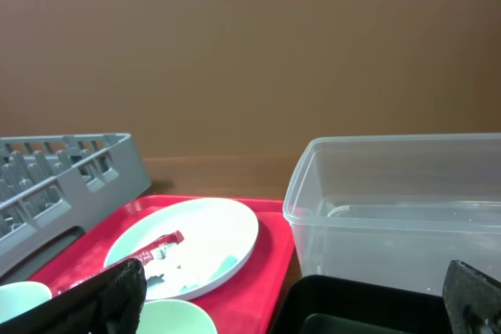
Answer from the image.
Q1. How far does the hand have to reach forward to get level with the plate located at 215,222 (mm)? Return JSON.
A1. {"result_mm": 288}

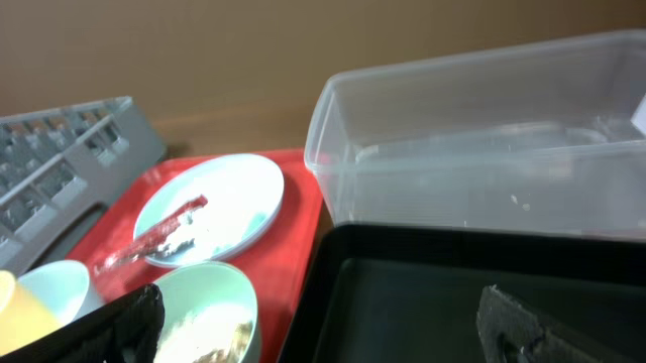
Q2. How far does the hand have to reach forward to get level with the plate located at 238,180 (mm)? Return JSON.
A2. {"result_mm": 323}

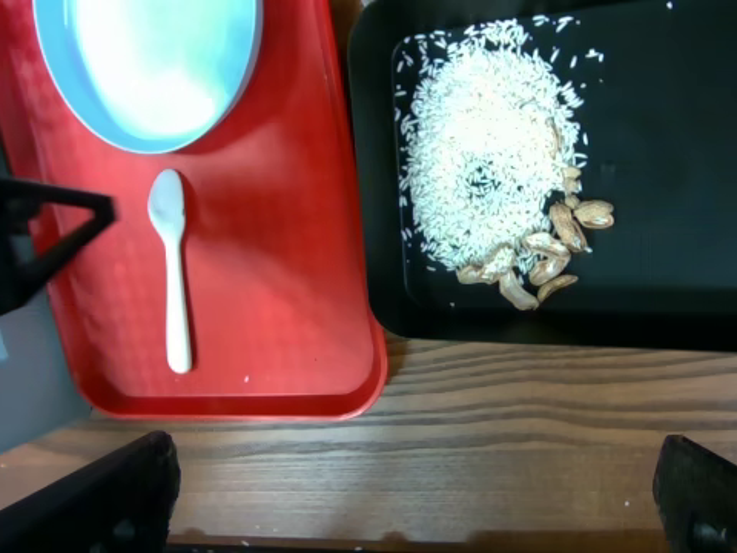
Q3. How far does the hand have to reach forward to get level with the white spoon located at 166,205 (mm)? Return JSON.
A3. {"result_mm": 282}

